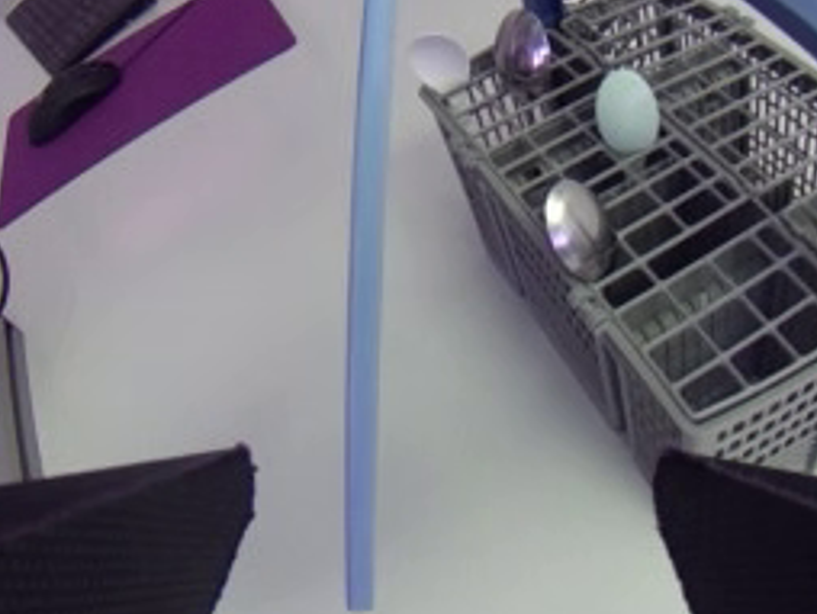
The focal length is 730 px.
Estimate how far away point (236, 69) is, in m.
0.648
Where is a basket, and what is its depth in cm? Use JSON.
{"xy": [738, 348], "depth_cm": 21.4}
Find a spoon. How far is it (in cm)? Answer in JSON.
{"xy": [574, 220], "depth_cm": 23.5}
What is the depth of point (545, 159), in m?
0.290
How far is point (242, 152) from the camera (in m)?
0.559
